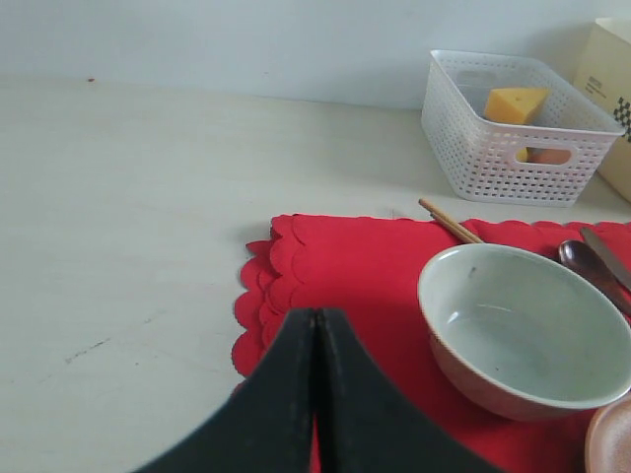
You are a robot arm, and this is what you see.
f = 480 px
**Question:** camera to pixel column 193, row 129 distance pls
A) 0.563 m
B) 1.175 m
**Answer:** A

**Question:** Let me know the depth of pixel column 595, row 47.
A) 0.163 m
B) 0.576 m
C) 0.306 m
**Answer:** B

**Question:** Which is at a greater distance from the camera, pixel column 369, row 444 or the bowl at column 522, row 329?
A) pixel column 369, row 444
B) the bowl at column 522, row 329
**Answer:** B

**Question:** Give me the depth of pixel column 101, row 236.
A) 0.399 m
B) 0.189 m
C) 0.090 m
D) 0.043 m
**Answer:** A

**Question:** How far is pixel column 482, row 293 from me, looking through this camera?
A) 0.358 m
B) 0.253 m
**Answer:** A

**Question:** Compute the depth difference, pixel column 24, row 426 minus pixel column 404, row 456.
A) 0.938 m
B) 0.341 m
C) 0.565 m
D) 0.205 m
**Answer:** D

